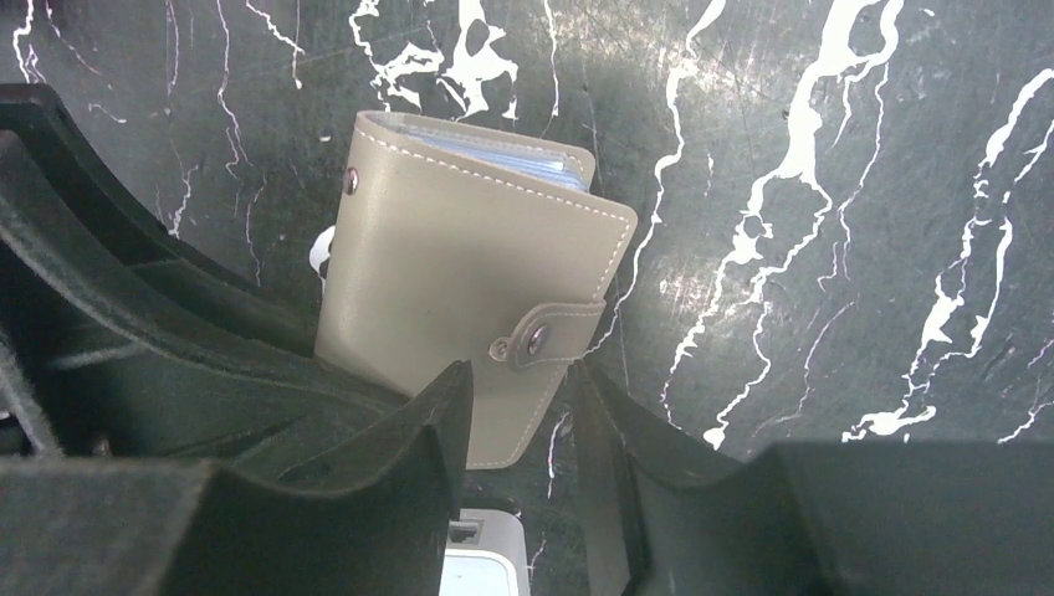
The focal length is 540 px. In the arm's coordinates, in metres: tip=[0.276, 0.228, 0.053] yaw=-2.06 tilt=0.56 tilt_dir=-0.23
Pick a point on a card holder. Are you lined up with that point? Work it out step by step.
Card holder: pixel (477, 251)
Spot straight below the gripper: (529, 350)
Error right in the image ≈ -0.014 m
Error up in the image ≈ 0.032 m
Image right, in the arm's axes = (cos(yaw), sin(yaw)) = (cos(-2.06), sin(-2.06)) = (-0.470, -0.883)
Image up, in the arm's axes = (-sin(yaw), cos(yaw)) = (0.883, -0.470)
Move = error right × image right + error up × image up = -0.014 × (-0.470, -0.883) + 0.032 × (0.883, -0.470) = (0.035, -0.003) m
Goal = tip + move = (0.276, 0.228) + (0.035, -0.003) = (0.311, 0.225) m
Distance to move = √(0.035² + (-0.003)²) = 0.035 m
Lined up (within 0.02 m)? 0.035 ≥ 0.02, so no
